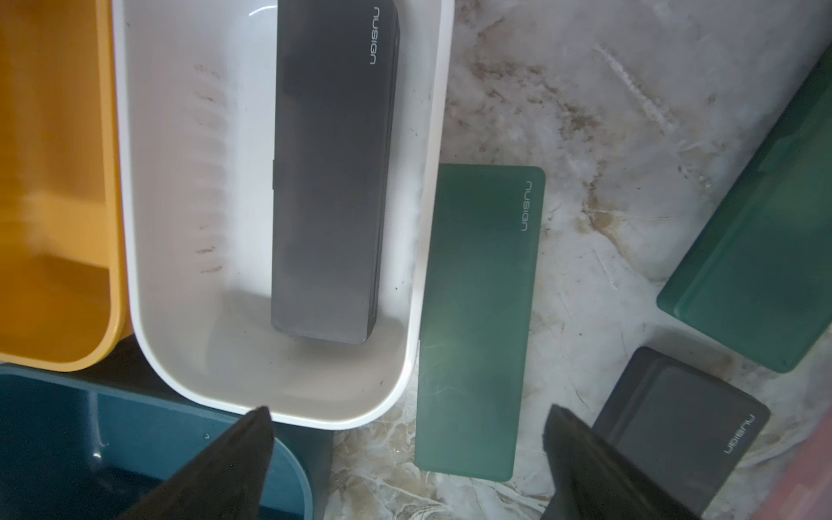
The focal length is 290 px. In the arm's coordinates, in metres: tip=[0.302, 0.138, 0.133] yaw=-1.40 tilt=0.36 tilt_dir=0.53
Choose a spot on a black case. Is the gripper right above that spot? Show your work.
Black case: at (336, 37)
Going straight down, the gripper lands at: (431, 323)
Gap right in the picture ≈ -0.056 m
Gap up in the picture ≈ 0.158 m
Picture right, in the arm's axes = (cos(yaw), sin(yaw)) = (cos(-1.40), sin(-1.40)) = (0.170, -0.985)
Picture up, in the arm's axes = (-sin(yaw), cos(yaw)) = (0.985, 0.170)
Move = gap right × picture right + gap up × picture up = -0.056 × (0.170, -0.985) + 0.158 × (0.985, 0.170) = (0.146, 0.082) m
Goal = tip + move = (0.302, 0.138) + (0.146, 0.082) = (0.448, 0.220) m
Length of the move = √(0.146² + 0.082²) = 0.167 m
Lined up (within 0.02 m)? 0.167 ≥ 0.02, so no
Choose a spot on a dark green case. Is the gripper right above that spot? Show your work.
Dark green case: at (489, 199)
Going straight down, the gripper lands at: (431, 323)
Gap right in the picture ≈ 0.033 m
Gap up in the picture ≈ 0.072 m
Picture right, in the arm's axes = (cos(yaw), sin(yaw)) = (cos(-1.40), sin(-1.40)) = (0.170, -0.985)
Picture up, in the arm's axes = (-sin(yaw), cos(yaw)) = (0.985, 0.170)
Move = gap right × picture right + gap up × picture up = 0.033 × (0.170, -0.985) + 0.072 × (0.985, 0.170) = (0.077, -0.020) m
Goal = tip + move = (0.302, 0.138) + (0.077, -0.020) = (0.379, 0.118) m
Length of the move = √(0.077² + (-0.020)²) = 0.080 m
Lined up (within 0.02 m)? 0.080 ≥ 0.02, so no
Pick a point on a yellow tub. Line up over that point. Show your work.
Yellow tub: at (65, 320)
Going straight down, the gripper lands at: (431, 323)
Gap right in the picture ≈ -0.253 m
Gap up in the picture ≈ -0.004 m
Picture right, in the arm's axes = (cos(yaw), sin(yaw)) = (cos(-1.40), sin(-1.40)) = (0.170, -0.985)
Picture up, in the arm's axes = (-sin(yaw), cos(yaw)) = (0.985, 0.170)
Move = gap right × picture right + gap up × picture up = -0.253 × (0.170, -0.985) + (-0.004) × (0.985, 0.170) = (-0.047, 0.249) m
Goal = tip + move = (0.302, 0.138) + (-0.047, 0.249) = (0.255, 0.387) m
Length of the move = √((-0.047)² + 0.249²) = 0.253 m
Already lined up (within 0.02 m)? 0.253 ≥ 0.02, so no
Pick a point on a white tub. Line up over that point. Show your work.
White tub: at (195, 49)
Going straight down, the gripper lands at: (431, 323)
Gap right in the picture ≈ -0.146 m
Gap up in the picture ≈ 0.156 m
Picture right, in the arm's axes = (cos(yaw), sin(yaw)) = (cos(-1.40), sin(-1.40)) = (0.170, -0.985)
Picture up, in the arm's axes = (-sin(yaw), cos(yaw)) = (0.985, 0.170)
Move = gap right × picture right + gap up × picture up = -0.146 × (0.170, -0.985) + 0.156 × (0.985, 0.170) = (0.129, 0.170) m
Goal = tip + move = (0.302, 0.138) + (0.129, 0.170) = (0.431, 0.308) m
Length of the move = √(0.129² + 0.170²) = 0.213 m
Already lined up (within 0.02 m)? 0.213 ≥ 0.02, so no
